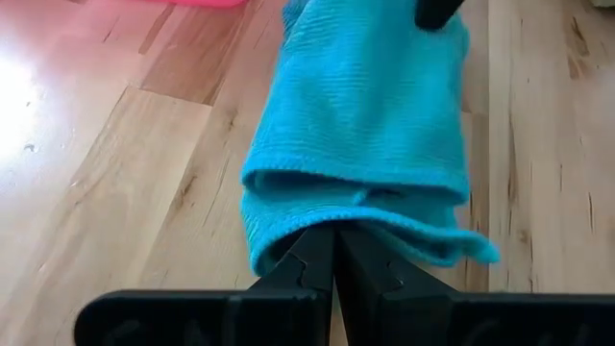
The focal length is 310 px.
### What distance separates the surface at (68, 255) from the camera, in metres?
0.117 metres

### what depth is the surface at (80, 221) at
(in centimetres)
12.2 centimetres

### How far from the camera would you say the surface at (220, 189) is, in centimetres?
13.1 centimetres

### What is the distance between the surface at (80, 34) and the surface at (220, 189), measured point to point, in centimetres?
11.8 centimetres

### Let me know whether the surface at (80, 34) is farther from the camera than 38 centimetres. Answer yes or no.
no

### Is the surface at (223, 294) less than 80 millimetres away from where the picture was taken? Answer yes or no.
yes

